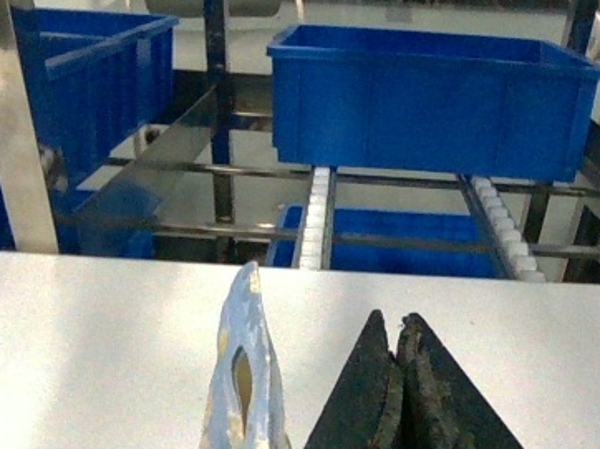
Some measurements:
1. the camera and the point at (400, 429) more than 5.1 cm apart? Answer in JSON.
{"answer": true}
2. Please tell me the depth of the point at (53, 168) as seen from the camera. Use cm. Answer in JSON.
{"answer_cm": 54.4}
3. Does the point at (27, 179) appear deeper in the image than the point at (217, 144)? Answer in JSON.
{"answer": false}
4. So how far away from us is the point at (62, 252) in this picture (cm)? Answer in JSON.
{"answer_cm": 57.7}
